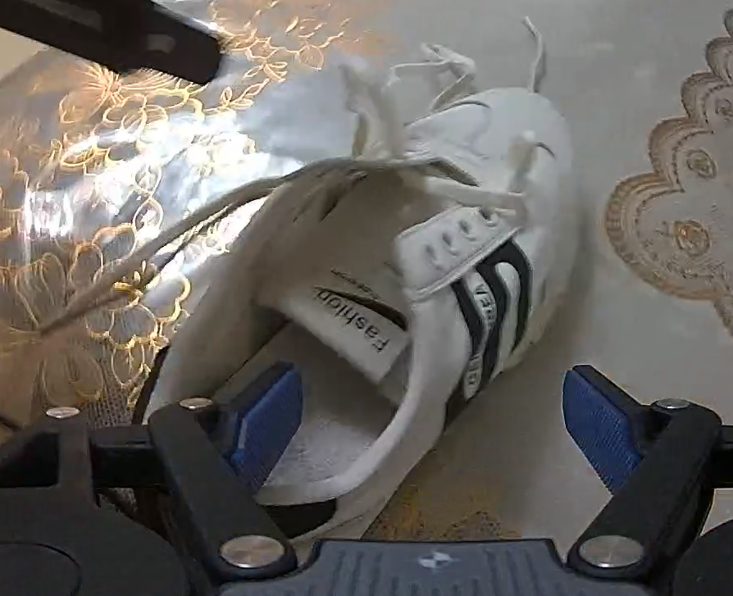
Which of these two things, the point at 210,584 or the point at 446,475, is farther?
the point at 446,475

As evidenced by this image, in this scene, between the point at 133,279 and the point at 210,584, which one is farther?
the point at 133,279

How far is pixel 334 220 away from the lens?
0.590 ft

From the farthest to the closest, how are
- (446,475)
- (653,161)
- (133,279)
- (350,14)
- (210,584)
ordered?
(350,14) → (653,161) → (133,279) → (446,475) → (210,584)

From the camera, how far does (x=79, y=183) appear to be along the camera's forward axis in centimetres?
29.3

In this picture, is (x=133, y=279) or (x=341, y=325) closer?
(x=341, y=325)

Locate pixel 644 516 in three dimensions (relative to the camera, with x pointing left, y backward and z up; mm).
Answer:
(-31, -62, -26)

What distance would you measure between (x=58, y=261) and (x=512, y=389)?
0.21 meters

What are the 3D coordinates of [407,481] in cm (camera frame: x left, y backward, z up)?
(-1.4, -22.3, -6.9)

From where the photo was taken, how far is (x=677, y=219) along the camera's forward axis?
29.9 centimetres

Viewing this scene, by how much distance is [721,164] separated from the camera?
0.33m

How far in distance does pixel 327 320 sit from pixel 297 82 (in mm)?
219

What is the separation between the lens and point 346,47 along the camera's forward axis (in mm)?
363

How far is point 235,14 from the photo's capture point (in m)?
0.38

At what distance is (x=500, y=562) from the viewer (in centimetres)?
5.7

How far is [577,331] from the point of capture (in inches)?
10.25

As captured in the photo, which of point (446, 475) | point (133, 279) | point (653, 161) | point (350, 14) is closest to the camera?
point (446, 475)

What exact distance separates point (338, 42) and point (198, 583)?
0.36 meters

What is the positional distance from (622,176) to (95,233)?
0.28 m

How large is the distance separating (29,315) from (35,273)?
0.02 metres

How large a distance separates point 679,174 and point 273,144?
23.2 cm

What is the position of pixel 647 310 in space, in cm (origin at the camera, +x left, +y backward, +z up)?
(-13.1, -26.7, -0.8)

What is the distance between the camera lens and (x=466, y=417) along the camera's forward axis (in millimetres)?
237
